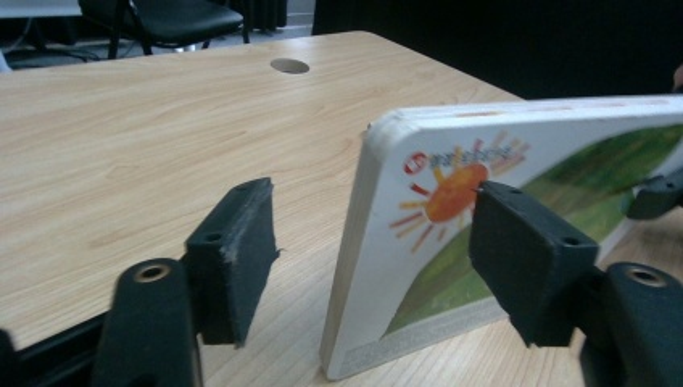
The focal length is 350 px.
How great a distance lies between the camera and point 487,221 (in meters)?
0.086

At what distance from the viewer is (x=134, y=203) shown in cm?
22.1

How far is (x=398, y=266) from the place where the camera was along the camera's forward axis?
127 mm

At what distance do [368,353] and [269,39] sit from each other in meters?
2.410

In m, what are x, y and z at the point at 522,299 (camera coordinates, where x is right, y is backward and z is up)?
(0.038, -0.073, -0.022)

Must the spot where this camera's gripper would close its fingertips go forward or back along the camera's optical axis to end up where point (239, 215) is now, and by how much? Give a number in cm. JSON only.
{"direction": "back", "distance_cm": 3.5}

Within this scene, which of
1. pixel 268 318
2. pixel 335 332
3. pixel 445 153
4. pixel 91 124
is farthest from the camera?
pixel 91 124

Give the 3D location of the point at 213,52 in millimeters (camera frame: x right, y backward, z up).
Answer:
(-161, -437, 178)

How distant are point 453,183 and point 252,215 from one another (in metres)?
0.067

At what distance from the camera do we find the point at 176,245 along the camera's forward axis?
0.664ft

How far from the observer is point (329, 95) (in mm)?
395

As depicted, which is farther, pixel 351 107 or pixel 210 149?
pixel 351 107

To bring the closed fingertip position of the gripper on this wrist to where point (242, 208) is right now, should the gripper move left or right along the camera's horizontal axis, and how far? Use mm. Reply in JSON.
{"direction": "left", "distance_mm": 33}

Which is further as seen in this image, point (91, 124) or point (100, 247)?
point (91, 124)

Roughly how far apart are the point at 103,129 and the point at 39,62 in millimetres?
1732

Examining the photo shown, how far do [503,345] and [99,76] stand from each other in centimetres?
40.8

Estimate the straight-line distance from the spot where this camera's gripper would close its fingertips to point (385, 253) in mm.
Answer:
15

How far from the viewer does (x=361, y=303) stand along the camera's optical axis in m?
0.130

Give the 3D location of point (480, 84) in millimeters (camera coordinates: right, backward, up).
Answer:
(205, -513, 161)

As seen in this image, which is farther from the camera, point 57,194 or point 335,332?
point 57,194

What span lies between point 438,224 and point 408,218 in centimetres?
1.6

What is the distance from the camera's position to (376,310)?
5.40 inches

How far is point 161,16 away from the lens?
3.266 ft

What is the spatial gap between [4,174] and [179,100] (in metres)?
0.146

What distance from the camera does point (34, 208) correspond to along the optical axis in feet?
0.672

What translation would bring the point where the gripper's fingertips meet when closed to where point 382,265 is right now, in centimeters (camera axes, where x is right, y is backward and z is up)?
(0.5, -0.9, -1.7)

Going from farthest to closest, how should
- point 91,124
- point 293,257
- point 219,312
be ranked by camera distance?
point 91,124, point 293,257, point 219,312
